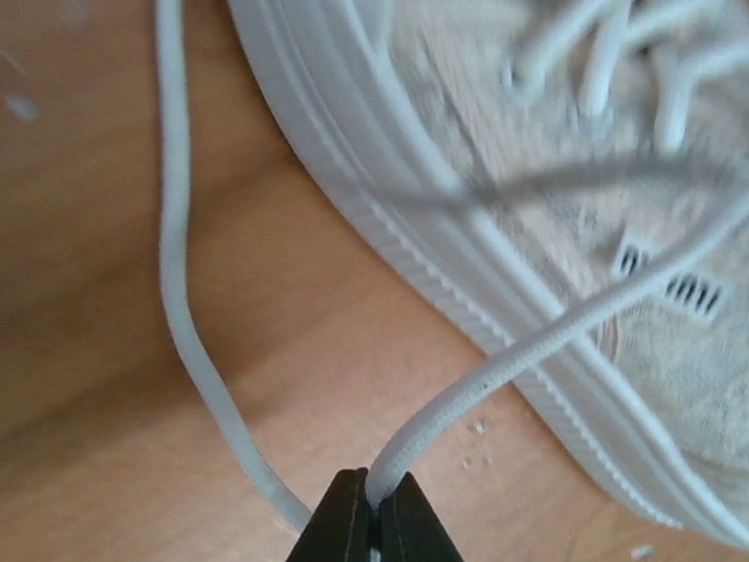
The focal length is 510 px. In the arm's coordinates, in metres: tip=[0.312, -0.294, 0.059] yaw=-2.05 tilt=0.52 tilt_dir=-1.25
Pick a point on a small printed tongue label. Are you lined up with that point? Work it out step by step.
Small printed tongue label: pixel (693, 294)
Going straight down, the gripper lands at: (311, 430)
Offset right in the image ≈ 0.061 m
Offset up in the image ≈ 0.039 m
Image right, in the arm's axes = (cos(yaw), sin(yaw)) = (cos(-2.05), sin(-2.05)) = (-0.461, -0.887)
Image up, in the arm's axes = (-sin(yaw), cos(yaw)) = (0.887, -0.461)
Move = offset right × image right + offset up × image up = 0.061 × (-0.461, -0.887) + 0.039 × (0.887, -0.461) = (0.006, -0.072) m
Goal = tip + move = (0.312, -0.294) + (0.006, -0.072) = (0.318, -0.366) m
Length of the move = √(0.006² + (-0.072)²) = 0.072 m
Lined up (within 0.02 m)? 0.072 ≥ 0.02, so no
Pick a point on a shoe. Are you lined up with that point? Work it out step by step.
Shoe: pixel (584, 127)
Going straight down, the gripper lands at: (311, 430)
Offset right in the image ≈ 0.041 m
Offset up in the image ≈ 0.071 m
Image right, in the arm's axes = (cos(yaw), sin(yaw)) = (cos(-2.05), sin(-2.05)) = (-0.461, -0.887)
Image up, in the arm's axes = (-sin(yaw), cos(yaw)) = (0.887, -0.461)
Move = offset right × image right + offset up × image up = 0.041 × (-0.461, -0.887) + 0.071 × (0.887, -0.461) = (0.044, -0.069) m
Goal = tip + move = (0.312, -0.294) + (0.044, -0.069) = (0.356, -0.363) m
Length of the move = √(0.044² + (-0.069)²) = 0.082 m
Lined up (within 0.02 m)? 0.082 ≥ 0.02, so no
